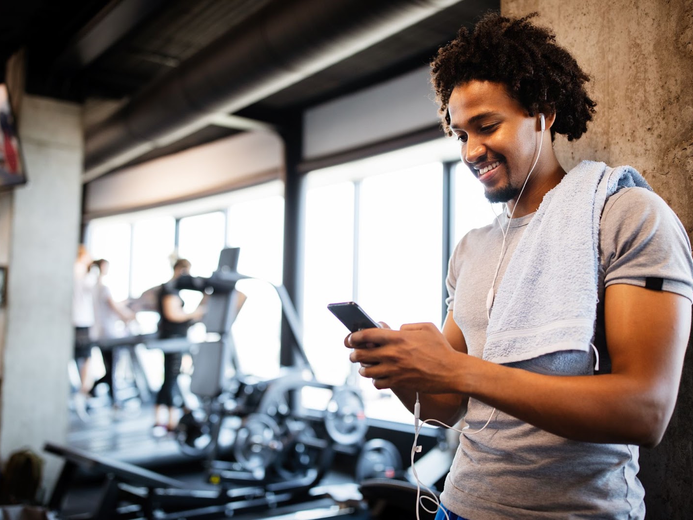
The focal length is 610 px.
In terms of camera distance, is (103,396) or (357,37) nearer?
(357,37)

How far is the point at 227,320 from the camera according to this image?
4617 mm

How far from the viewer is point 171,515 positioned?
377 cm

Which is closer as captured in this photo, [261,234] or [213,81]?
[213,81]

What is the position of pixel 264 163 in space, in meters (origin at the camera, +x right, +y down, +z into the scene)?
(-0.92, -1.08, 6.81)

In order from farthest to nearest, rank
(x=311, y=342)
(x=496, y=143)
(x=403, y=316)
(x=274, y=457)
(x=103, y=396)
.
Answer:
(x=103, y=396), (x=311, y=342), (x=403, y=316), (x=274, y=457), (x=496, y=143)

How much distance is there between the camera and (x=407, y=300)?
217 inches

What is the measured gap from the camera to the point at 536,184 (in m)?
1.13

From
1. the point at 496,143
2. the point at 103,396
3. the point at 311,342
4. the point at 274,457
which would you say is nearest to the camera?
the point at 496,143

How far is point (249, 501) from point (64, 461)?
145 centimetres

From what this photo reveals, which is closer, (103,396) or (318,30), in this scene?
(318,30)

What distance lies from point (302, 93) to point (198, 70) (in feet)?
7.58

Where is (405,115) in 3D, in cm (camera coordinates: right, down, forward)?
(50, -123, 516)

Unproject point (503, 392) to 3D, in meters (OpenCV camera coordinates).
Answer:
(0.22, 0.19, 0.85)

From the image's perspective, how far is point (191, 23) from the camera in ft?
15.4

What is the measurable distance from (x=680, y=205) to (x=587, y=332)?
0.47 meters

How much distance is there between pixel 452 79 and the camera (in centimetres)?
116

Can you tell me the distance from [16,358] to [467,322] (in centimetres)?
445

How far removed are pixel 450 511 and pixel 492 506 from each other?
0.41ft

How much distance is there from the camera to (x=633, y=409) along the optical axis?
0.79 meters

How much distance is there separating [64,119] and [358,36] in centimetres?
328

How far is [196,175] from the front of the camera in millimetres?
7795

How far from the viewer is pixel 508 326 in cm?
97
